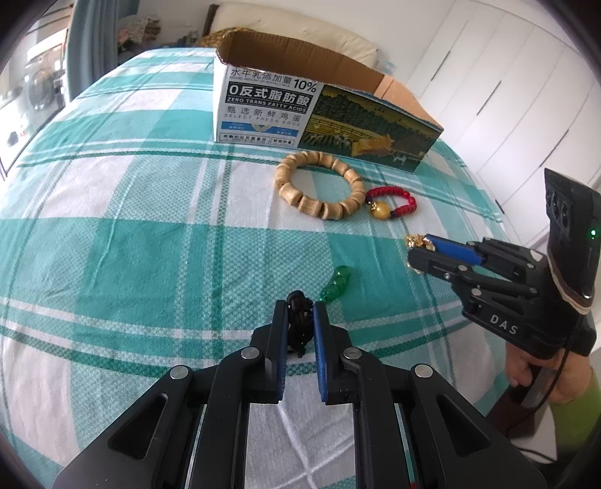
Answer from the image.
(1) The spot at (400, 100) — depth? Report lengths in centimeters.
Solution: Close to 31.0 centimeters.
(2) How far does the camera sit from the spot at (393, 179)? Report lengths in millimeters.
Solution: Maybe 266 millimeters.
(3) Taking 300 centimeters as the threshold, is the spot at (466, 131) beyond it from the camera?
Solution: no
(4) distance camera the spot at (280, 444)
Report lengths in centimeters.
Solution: About 8.9 centimeters from the camera.
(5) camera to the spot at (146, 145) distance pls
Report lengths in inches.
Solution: Maybe 6.7 inches.
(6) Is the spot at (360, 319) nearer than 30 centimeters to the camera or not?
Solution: yes
